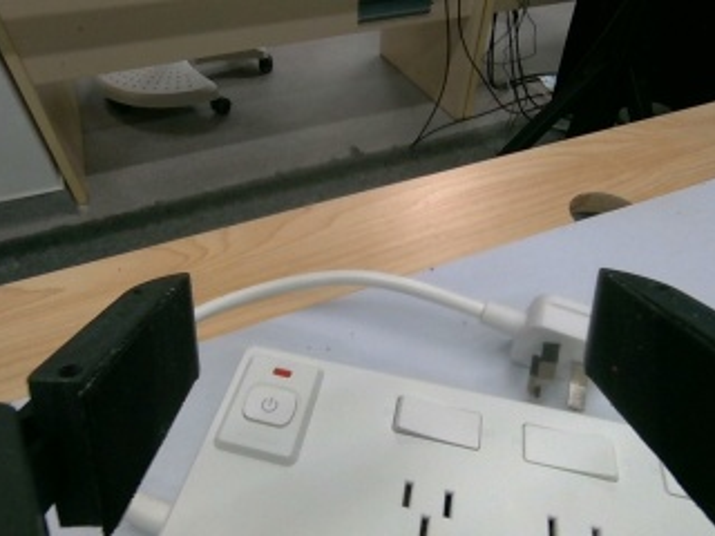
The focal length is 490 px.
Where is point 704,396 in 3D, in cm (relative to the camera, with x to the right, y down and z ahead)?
(5.2, 1.9, 7.4)

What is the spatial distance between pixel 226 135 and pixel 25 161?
23.37 inches

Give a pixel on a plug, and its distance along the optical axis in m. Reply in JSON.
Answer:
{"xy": [555, 336], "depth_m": 0.191}

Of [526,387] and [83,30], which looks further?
[83,30]

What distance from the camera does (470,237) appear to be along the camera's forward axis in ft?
1.016

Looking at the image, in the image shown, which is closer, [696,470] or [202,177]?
[696,470]

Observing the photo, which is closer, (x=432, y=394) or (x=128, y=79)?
(x=432, y=394)

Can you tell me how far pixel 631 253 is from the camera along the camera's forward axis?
0.269 metres

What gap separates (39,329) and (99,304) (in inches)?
1.23

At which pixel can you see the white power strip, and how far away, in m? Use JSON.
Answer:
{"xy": [445, 458], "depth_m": 0.162}

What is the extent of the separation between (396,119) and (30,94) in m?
1.049

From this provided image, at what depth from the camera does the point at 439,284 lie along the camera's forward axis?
0.249 m

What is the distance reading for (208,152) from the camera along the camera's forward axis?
149.1cm

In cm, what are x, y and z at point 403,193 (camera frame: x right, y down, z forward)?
(3.1, -5.2, 33.9)

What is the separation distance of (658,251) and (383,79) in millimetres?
1728

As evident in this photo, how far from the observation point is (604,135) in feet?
1.302

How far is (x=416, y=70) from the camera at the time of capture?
177.4 centimetres

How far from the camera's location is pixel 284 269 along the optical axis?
0.286 metres

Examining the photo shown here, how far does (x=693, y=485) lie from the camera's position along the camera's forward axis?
0.077m
